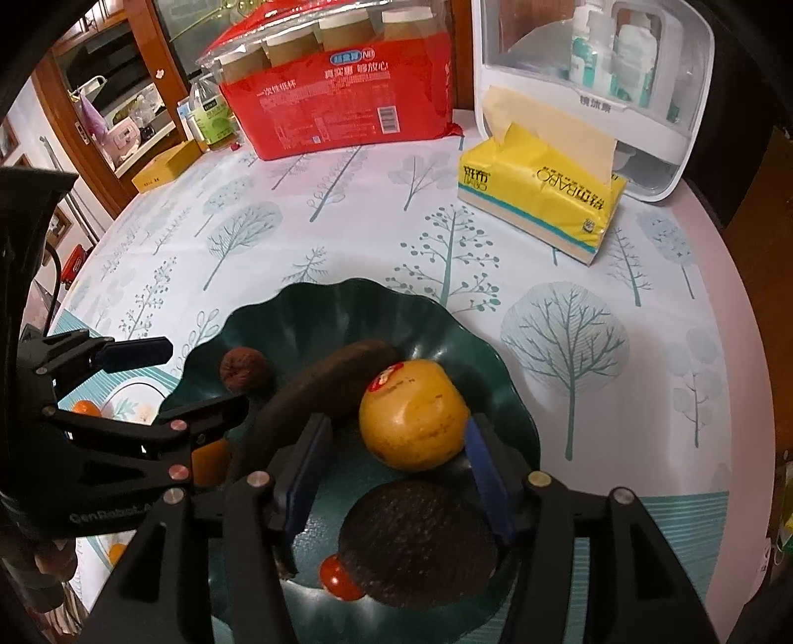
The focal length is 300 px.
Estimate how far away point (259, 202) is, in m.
0.302
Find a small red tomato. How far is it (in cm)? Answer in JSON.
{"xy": [339, 577], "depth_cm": 10.8}
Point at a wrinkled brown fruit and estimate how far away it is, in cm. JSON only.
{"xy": [244, 370], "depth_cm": 16.5}
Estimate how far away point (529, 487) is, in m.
0.072
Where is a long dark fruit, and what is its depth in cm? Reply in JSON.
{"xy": [327, 392], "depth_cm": 14.6}
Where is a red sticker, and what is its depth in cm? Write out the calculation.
Pixel: (385, 377)
Opposite edges: (370, 391), (399, 362)
Span in the image = √((399 - 370)² + (391 - 362)²) = 41 px
Real span ≈ 1.9 cm
Distance from the camera = focal length · real span / span in the image = 300 · 1.9 / 41 = 13.9 cm
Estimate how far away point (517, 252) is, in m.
0.219
